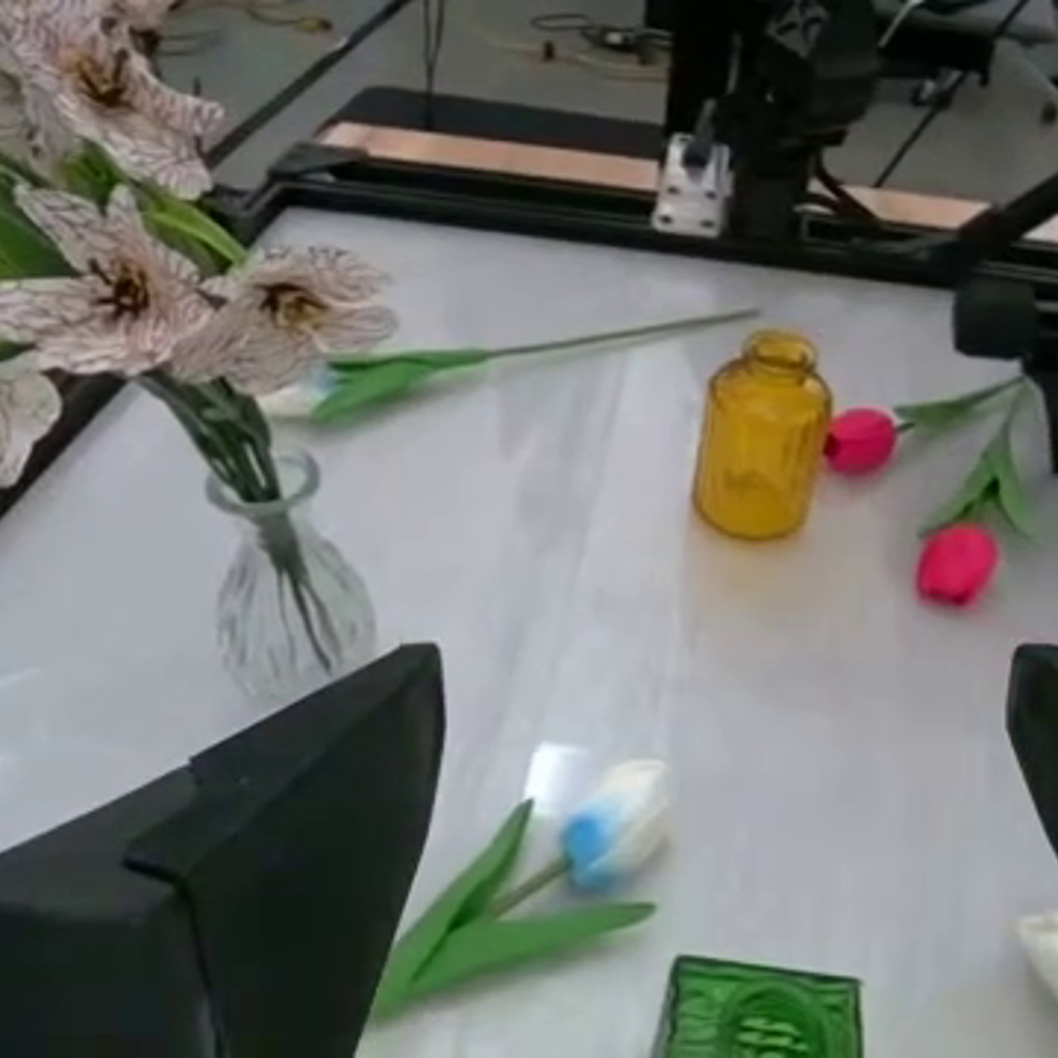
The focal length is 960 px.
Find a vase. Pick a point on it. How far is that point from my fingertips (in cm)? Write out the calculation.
Where the fingertips would meet: pixel (731, 705), depth ≈ 11.0 cm
Vase: pixel (292, 601), depth ≈ 35.4 cm
Forward = object depth - fingertip depth = 35.4 - 11.0 = 24.4 cm
Right of the fingertips ≈ -14.1 cm
Down from the fingertips ≈ 0.4 cm
Total distance = sqrt(forward^2 + right^2 + down^2) = sqrt(24.4^2 + (-14.1)^2 + 0.4^2) = 28.2 cm
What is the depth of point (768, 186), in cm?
68.9
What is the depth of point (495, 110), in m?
3.208
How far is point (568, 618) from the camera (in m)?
0.442
